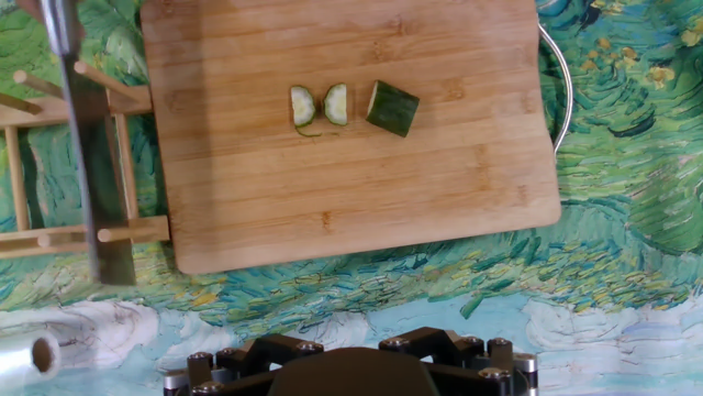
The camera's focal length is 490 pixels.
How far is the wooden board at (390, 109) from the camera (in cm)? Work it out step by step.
Physical span ~ 33.0 cm
Endpoints: (160, 138), (539, 91)
Span in the image = sqrt((539 - 160)**2 + (138 - 91)**2) = 382 px
Distance = focal length * physical span / span in the image = 490 * 33.0 / 382 = 42.3 cm
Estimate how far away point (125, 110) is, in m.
0.428
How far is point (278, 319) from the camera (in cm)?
44.6
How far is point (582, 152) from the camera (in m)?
0.450
